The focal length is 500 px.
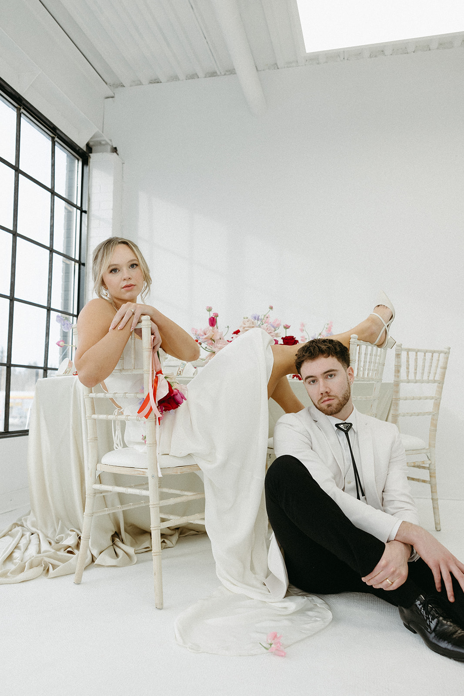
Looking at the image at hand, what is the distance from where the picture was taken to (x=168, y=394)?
5.64 feet

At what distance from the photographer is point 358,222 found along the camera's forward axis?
428cm

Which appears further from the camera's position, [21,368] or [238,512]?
[21,368]

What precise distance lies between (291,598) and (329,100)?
4171mm

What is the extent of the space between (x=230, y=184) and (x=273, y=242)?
2.26ft

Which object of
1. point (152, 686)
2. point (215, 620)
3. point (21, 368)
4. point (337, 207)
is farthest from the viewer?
point (337, 207)

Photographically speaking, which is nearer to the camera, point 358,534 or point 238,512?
point 358,534

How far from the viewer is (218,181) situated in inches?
181

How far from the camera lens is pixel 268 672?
120 cm

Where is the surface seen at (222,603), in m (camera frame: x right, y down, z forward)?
(-0.03, 0.80, 1.56)

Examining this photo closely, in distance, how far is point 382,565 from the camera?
127cm

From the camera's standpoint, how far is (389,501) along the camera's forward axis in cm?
152

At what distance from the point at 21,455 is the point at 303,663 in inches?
106

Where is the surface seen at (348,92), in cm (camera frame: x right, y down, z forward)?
(102, -225, 438)

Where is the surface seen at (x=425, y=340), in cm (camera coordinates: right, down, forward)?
(158, -6, 408)

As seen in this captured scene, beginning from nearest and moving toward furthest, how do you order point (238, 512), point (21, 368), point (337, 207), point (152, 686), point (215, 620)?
point (152, 686)
point (215, 620)
point (238, 512)
point (21, 368)
point (337, 207)

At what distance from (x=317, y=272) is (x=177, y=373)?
6.59ft

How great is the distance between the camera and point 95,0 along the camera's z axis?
3688 mm

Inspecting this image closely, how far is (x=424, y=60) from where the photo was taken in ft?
13.9

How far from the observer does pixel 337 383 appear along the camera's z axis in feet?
5.44

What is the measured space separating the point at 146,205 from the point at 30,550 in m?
3.42

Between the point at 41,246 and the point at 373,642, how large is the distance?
360cm

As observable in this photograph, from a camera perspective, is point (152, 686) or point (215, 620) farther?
point (215, 620)
